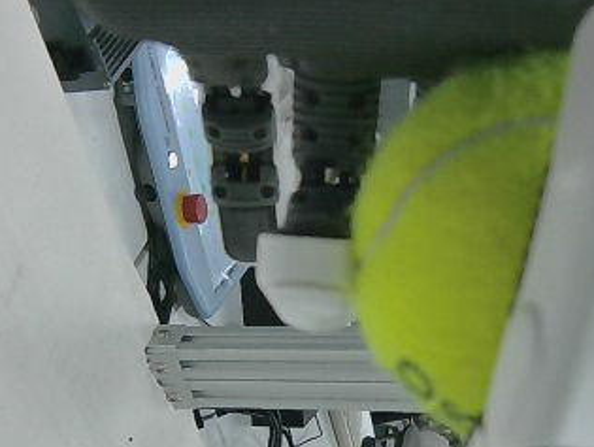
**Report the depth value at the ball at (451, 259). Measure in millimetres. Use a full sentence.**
Relative to the camera, the ball at (451, 259) sits at a depth of 109mm.

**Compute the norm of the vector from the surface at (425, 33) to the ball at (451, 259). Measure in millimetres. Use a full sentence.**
The real-world distance between the surface at (425, 33) and the ball at (451, 259) is approximately 28mm.

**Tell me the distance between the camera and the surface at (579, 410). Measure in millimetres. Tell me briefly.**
The camera is separated from the surface at (579, 410) by 89mm.

